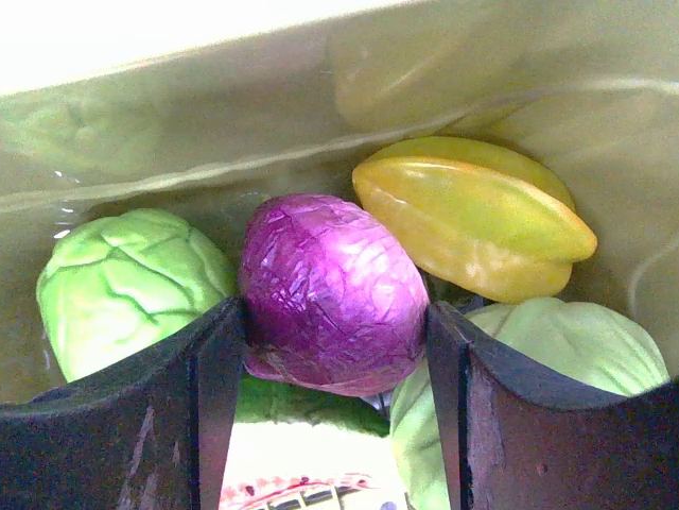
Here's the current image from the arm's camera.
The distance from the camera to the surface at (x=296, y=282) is 0.13 meters.
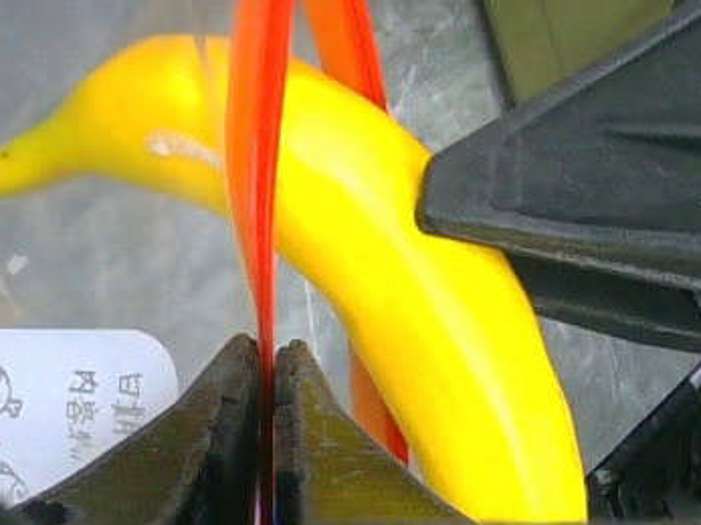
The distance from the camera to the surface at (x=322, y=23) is 0.16 meters.
